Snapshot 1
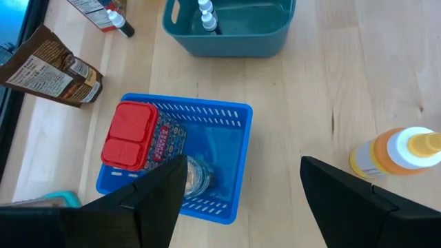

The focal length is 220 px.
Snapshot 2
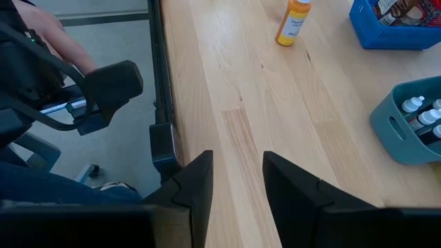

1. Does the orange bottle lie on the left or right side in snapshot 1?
right
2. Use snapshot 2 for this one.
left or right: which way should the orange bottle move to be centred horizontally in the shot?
left
